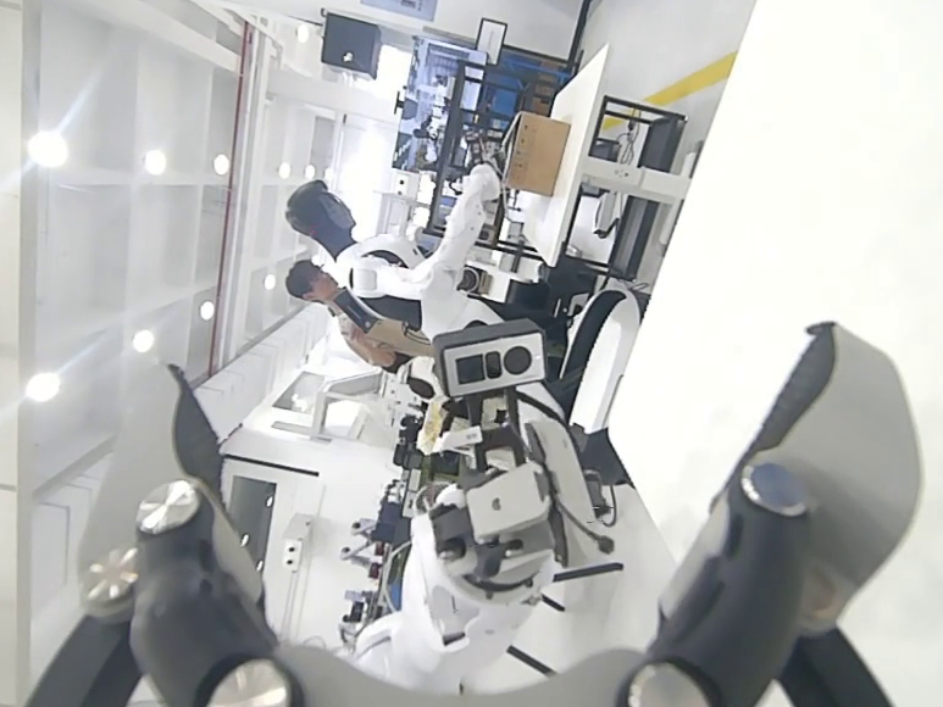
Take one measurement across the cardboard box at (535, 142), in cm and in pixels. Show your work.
Real size ≈ 21.7 cm
Edge pixels: (523, 190), (542, 116)
Apparent size = √((542 − 523)² + (190 − 116)²) = 76 px
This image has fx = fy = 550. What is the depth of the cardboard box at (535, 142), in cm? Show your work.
Distance = focal length × real size ÷ apparent size = 550 × 21.7 ÷ 76 = 157.0 cm
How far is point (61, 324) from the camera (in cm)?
384.0
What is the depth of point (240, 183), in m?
5.37
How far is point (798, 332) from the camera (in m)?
0.37
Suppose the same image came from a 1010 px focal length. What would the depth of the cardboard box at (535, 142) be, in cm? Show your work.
Distance = focal length × real size ÷ apparent size = 1010 × 21.7 ÷ 76 = 288.4 cm
